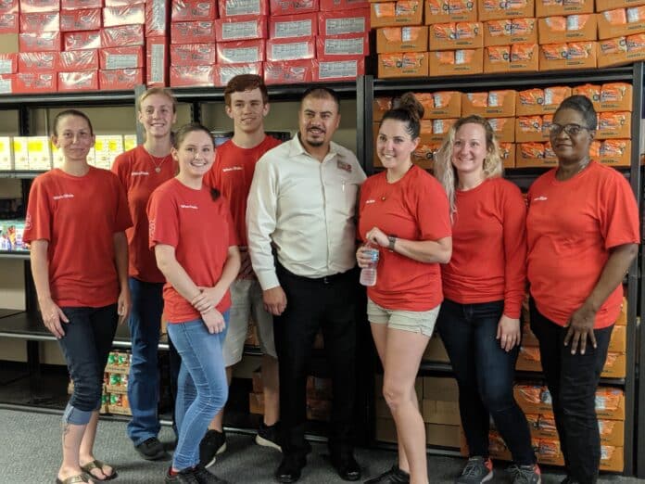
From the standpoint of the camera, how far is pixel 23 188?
418cm

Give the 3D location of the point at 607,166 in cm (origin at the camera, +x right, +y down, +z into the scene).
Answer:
(121, -32, 259)

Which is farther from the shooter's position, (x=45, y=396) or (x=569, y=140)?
(x=45, y=396)

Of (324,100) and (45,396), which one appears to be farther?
(45,396)

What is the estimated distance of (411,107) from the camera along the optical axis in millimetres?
2682

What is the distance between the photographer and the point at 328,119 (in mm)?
2664

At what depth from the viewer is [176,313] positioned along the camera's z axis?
2.46 m

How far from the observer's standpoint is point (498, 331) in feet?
8.30

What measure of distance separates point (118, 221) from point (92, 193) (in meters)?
0.18

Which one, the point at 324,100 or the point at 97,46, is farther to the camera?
the point at 97,46

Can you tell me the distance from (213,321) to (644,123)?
2.17 m

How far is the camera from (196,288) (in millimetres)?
2412

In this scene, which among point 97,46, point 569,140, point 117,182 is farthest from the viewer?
point 97,46

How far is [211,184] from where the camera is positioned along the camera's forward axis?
9.65 feet

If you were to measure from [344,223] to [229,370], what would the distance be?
39.4 inches

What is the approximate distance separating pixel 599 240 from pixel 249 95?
64.7 inches

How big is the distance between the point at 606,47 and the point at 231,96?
1749mm

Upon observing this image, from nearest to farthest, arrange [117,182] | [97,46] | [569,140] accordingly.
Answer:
[569,140] → [117,182] → [97,46]

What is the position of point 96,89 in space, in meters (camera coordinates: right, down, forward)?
(-1.30, -0.88, 3.51)

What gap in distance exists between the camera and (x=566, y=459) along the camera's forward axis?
254cm

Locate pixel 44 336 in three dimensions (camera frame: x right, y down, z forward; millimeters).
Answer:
(-1647, 558, 3611)

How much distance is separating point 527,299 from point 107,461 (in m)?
2.25

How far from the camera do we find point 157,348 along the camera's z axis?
3166 mm
